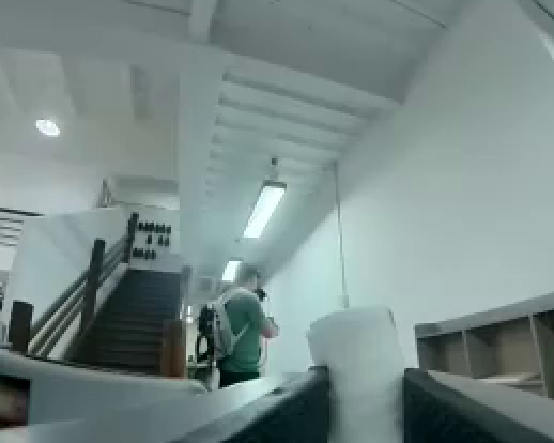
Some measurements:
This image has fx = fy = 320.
In camera coordinates, the spot at 433,105 has a depth of 1.53 metres.
The camera is separated from the spot at 454,48 by 1.39 metres.
In the depth comparison of the spot at 537,217 and the spot at 396,206, the closer one is the spot at 537,217.
The distance from the camera to the spot at 97,294 is 4.58 metres.
